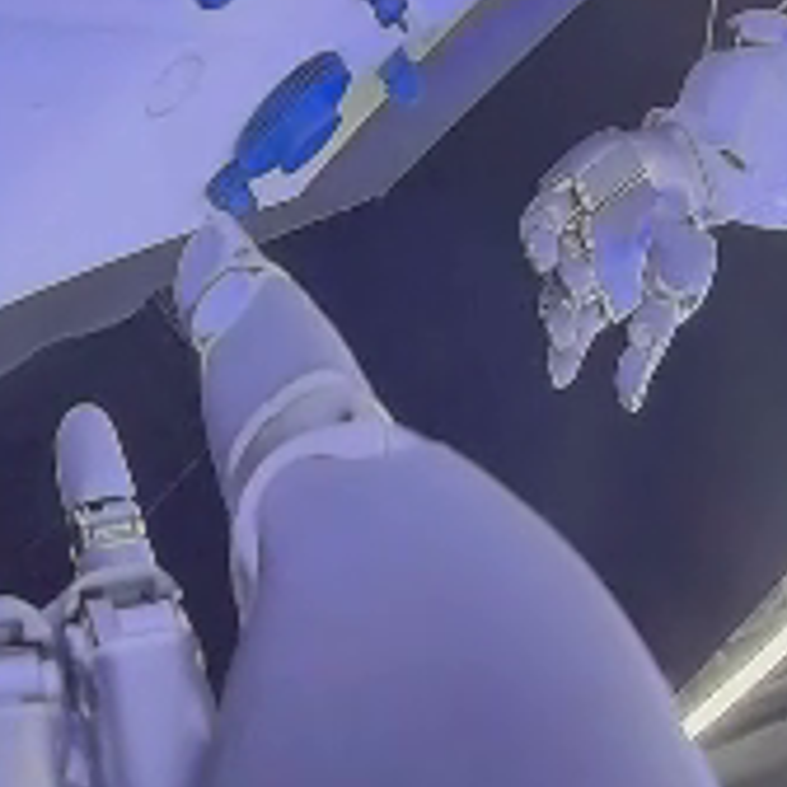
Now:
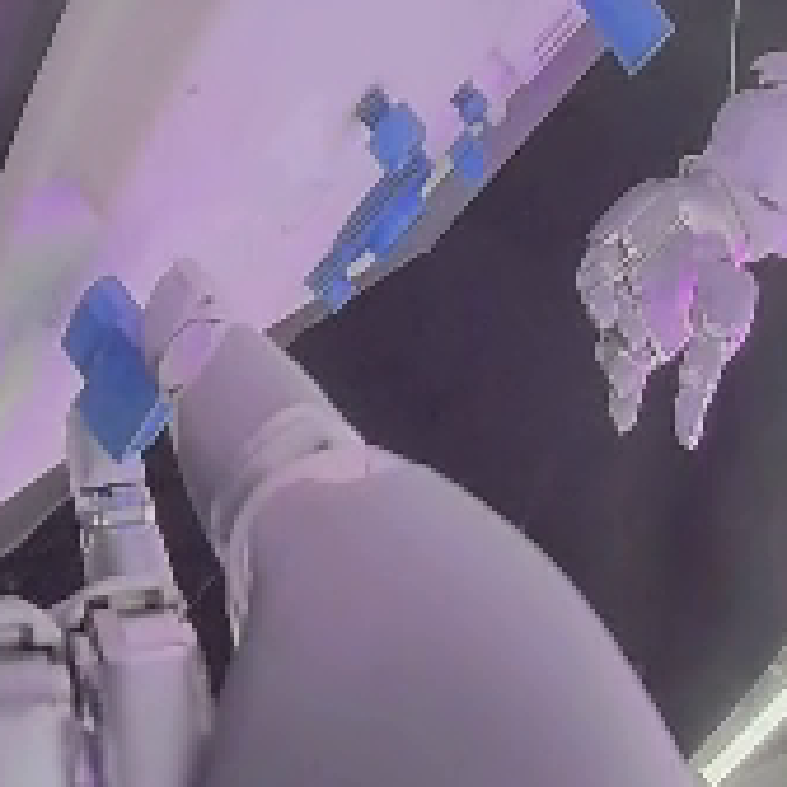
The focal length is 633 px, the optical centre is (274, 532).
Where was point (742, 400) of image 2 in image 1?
[693, 372]
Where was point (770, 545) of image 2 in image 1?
[717, 529]
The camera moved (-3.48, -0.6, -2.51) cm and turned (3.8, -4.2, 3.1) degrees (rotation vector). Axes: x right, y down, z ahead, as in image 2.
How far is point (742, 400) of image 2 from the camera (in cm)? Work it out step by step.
Match in image 1: (693, 372)
Lens distortion: too large to triangulate
Depth ≈ 98.7 cm
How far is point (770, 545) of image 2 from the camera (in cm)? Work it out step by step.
Match in image 1: (717, 529)
Lens distortion: too large to triangulate
Depth ≈ 105.6 cm
